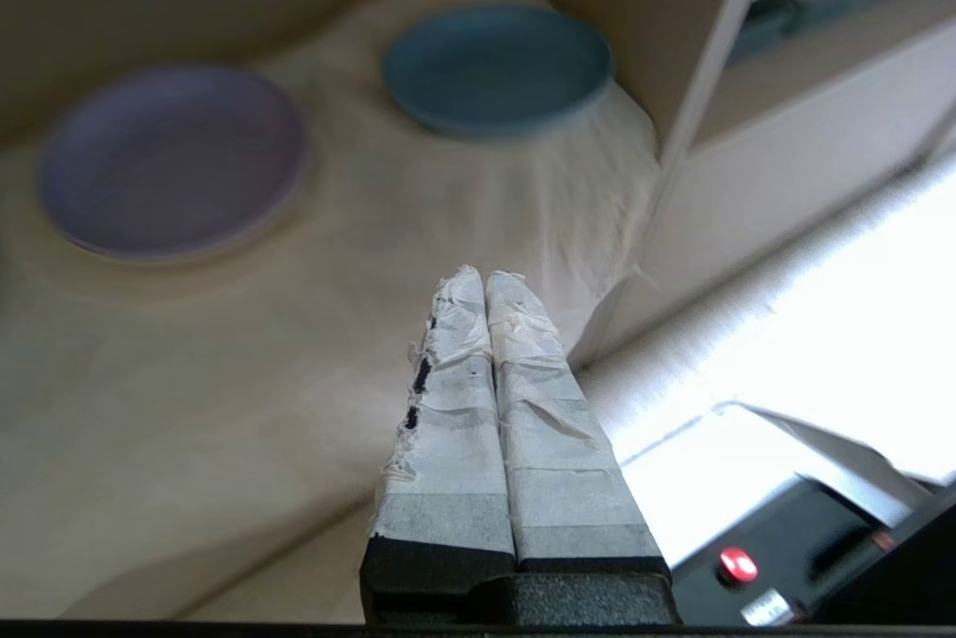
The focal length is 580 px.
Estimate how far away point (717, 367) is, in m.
0.928
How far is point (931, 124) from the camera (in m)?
0.955
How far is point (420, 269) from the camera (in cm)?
43.9
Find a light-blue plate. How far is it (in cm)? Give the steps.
Position in the image: (495, 69)
Edge pixels: (384, 80), (612, 61)
Apparent span = √((612 - 384)² + (80 - 61)²) = 229 px
Physical span ≈ 19.9 cm
Depth = focal length · physical span / apparent span = 580 · 19.9 / 229 = 50.4 cm
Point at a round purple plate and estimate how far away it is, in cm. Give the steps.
Position in the image: (173, 162)
Edge pixels: (40, 178), (306, 145)
Apparent span = √((306 - 40)² + (178 - 145)²) = 268 px
Physical span ≈ 19.4 cm
Depth = focal length · physical span / apparent span = 580 · 19.4 / 268 = 42.0 cm
